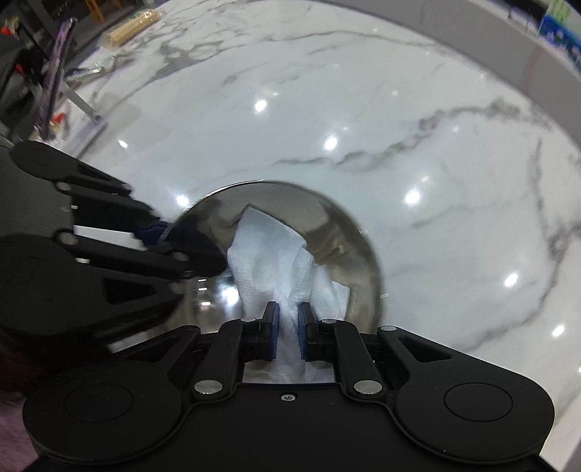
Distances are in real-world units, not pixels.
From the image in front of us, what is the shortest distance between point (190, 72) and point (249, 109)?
13.8 centimetres

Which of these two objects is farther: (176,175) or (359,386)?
(176,175)

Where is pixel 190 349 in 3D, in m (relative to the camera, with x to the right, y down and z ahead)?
(-0.032, 0.034, 0.079)

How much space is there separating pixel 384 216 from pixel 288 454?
0.197m

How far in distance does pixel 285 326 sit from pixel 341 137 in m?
0.183

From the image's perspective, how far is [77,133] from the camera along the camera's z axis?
290 mm

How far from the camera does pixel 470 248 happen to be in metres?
0.193

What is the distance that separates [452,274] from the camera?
18.9 cm

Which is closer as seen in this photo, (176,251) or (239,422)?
(239,422)

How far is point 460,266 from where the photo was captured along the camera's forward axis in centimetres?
19.0

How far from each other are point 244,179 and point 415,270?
0.161 m

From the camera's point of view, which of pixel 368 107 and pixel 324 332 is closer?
pixel 324 332

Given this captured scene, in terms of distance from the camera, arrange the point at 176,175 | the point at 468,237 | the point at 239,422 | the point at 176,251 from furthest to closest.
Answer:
1. the point at 176,175
2. the point at 468,237
3. the point at 176,251
4. the point at 239,422

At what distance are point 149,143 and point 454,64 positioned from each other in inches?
16.30

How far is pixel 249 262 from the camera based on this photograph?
15.1 centimetres

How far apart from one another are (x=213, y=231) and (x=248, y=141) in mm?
131

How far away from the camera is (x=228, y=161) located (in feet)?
0.790

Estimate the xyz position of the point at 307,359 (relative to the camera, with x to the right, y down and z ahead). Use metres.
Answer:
(0.007, 0.044, 0.098)

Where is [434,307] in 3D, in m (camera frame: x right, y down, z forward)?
(0.111, 0.048, 0.183)

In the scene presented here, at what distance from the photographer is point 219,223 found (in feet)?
0.500

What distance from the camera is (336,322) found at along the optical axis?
0.101m

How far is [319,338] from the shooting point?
0.099 m

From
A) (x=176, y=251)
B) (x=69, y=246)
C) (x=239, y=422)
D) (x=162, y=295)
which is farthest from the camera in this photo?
(x=176, y=251)
